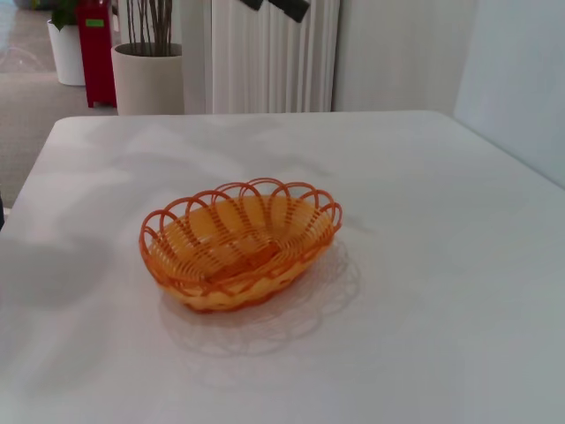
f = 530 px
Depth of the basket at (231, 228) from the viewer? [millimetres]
461
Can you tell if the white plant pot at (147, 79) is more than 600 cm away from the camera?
no
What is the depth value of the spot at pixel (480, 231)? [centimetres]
51.5
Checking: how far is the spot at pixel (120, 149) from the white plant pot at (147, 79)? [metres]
1.850
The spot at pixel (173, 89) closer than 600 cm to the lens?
yes
